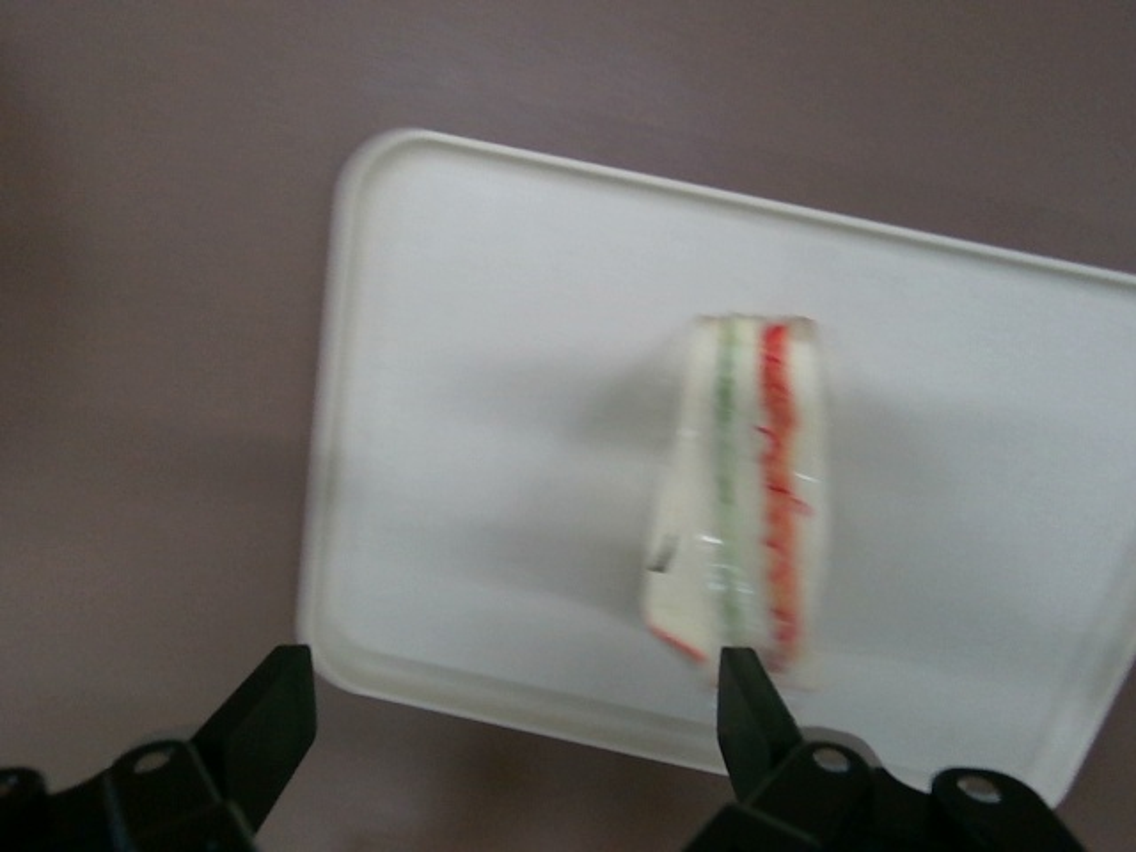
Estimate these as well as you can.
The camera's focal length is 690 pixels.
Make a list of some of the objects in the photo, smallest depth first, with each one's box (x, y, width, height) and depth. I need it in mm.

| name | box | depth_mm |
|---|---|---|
| wrapped sandwich | [643, 316, 184, 369] | 221 |
| white plastic tray | [300, 131, 836, 671] | 299 |

